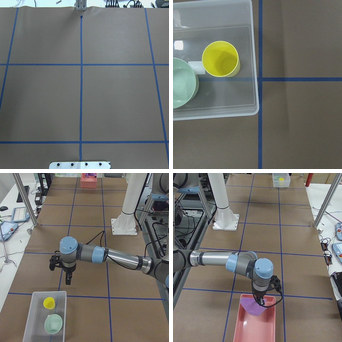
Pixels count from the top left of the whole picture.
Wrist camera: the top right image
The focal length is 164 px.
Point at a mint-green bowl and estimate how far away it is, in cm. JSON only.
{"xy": [174, 82], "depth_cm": 42.5}
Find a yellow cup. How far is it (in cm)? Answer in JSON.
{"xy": [220, 59], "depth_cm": 41.7}
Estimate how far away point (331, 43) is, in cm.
43.1
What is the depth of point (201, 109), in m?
0.420
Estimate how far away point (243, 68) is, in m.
0.428
